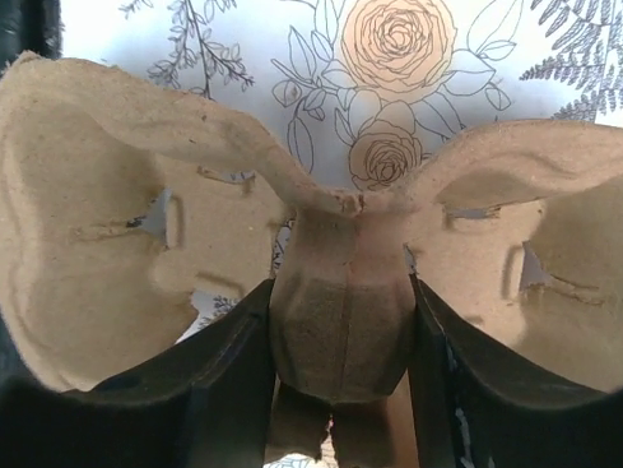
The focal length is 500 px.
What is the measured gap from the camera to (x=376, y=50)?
0.551ft

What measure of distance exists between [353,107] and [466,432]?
0.421ft

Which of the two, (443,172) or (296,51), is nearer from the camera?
(443,172)

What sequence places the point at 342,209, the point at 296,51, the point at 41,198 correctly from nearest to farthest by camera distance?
1. the point at 342,209
2. the point at 41,198
3. the point at 296,51

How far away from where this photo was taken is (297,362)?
119mm

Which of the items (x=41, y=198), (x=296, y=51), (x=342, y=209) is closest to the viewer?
(x=342, y=209)

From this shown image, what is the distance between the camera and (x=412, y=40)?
0.166 m

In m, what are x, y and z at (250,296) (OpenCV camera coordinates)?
(-0.015, 0.016, 0.129)

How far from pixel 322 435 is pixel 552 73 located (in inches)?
5.46

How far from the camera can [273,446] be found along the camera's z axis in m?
0.125

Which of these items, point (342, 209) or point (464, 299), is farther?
point (464, 299)

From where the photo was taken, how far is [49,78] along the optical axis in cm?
11.8

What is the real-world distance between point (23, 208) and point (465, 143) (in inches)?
4.64

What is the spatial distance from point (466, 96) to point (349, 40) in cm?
4.5

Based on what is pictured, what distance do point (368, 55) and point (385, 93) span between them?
0.014m

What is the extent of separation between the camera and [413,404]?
0.115 metres

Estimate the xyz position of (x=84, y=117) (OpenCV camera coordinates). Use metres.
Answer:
(-0.057, -0.029, 0.130)

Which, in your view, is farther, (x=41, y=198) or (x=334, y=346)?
(x=41, y=198)

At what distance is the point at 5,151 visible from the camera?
13.1 centimetres

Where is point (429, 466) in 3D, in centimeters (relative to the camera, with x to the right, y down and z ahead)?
(2.3, 4.4, 9.4)

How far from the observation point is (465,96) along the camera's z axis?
0.170 m

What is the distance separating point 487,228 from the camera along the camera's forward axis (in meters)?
0.161

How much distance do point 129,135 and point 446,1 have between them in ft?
0.366
